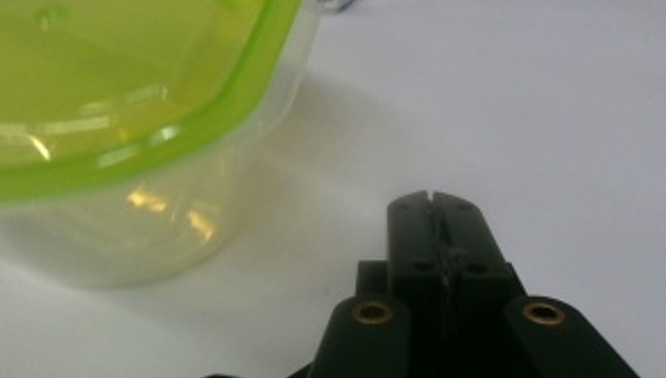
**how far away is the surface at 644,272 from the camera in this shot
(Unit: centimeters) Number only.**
15

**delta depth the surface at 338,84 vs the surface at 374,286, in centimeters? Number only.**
11

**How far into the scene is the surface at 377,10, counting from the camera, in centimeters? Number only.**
23

